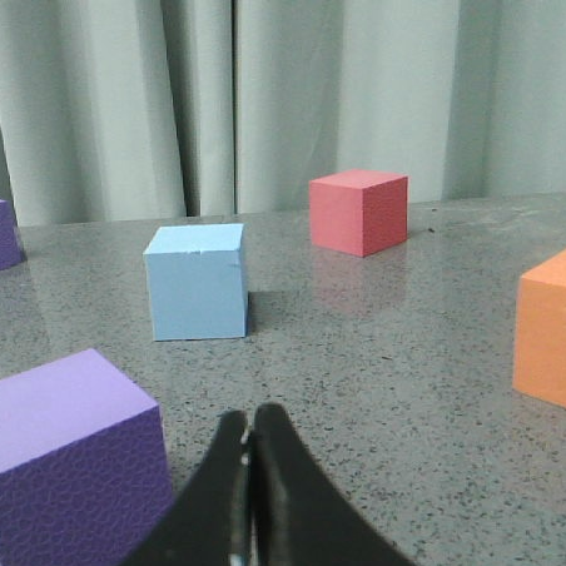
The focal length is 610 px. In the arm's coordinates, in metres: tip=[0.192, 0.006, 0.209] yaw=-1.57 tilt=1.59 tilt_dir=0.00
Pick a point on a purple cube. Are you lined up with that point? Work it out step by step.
Purple cube: at (58, 450)
Going straight down, the gripper lands: below the image
Offset right in the image: about -0.068 m
Offset up in the image: about 0.067 m
Image right, in the arm's axes = (cos(yaw), sin(yaw)) = (cos(-1.57), sin(-1.57)) = (0.001, -1.000)
Image up, in the arm's axes = (-sin(yaw), cos(yaw)) = (1.000, 0.001)
Move = offset right * image right + offset up * image up = -0.068 * (0.001, -1.000) + 0.067 * (1.000, 0.001) = (0.067, 0.068) m
Goal = tip + move = (0.192, 0.006) + (0.067, 0.068) = (0.259, 0.074) m
Distance to move = sqrt(0.067^2 + 0.068^2) = 0.095 m
Lined up (within 0.02 m)? 0.095 >= 0.02, so no
